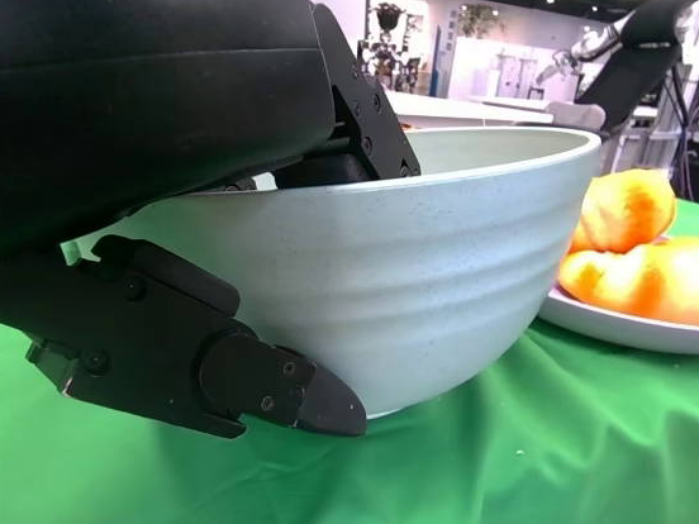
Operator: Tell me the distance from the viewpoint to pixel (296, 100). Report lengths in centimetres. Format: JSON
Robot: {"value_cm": 9.2}
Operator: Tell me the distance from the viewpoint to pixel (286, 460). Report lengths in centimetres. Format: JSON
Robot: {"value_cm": 18.4}
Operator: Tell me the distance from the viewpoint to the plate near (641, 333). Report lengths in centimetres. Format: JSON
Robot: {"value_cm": 25.9}
